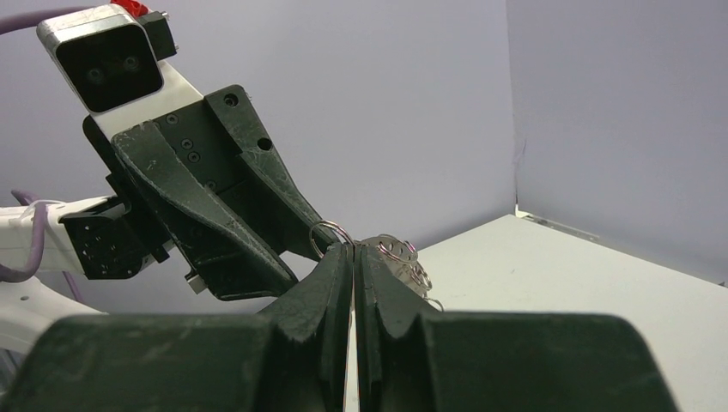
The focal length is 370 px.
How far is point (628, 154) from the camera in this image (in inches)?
26.44

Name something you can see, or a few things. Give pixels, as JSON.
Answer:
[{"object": "flat grey plate", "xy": [391, 249]}]

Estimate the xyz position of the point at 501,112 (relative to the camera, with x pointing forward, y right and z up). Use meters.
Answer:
(0.863, 0.326, 0.217)

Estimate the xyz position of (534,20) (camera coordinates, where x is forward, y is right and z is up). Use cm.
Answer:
(75.0, 35.2, 37.7)

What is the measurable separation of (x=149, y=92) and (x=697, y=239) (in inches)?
31.79

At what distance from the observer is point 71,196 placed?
54.2 centimetres

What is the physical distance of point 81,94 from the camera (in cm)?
18.5

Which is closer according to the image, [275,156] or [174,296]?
[275,156]

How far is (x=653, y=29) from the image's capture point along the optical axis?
0.574 meters

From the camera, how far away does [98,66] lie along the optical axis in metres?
0.182

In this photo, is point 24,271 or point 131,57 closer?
point 131,57

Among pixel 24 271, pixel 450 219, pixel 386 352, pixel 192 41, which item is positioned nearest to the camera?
pixel 386 352

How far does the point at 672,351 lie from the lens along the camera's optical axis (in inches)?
18.29

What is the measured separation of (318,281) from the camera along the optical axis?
101 millimetres

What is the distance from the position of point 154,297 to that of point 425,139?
597 mm

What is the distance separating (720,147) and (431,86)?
0.474 metres

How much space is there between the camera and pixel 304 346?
50 mm

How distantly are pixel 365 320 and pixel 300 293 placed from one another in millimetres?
18
